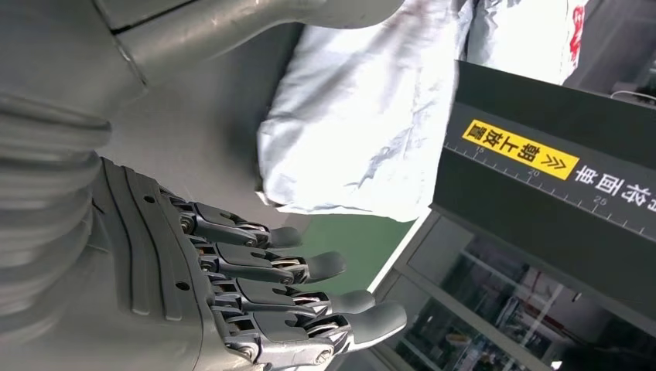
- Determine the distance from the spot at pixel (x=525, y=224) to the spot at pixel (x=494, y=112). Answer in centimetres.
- About 10.1 centimetres.
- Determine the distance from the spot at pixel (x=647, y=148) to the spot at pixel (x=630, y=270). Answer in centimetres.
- About 8.5 centimetres.
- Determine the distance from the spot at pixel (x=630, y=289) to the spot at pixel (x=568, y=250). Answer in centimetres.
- About 3.7 centimetres.
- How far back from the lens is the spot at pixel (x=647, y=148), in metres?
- Approximately 0.223 metres.
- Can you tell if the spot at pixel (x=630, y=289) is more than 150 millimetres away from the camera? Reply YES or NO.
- YES
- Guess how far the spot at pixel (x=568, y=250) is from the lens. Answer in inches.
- 8.9 inches or so.
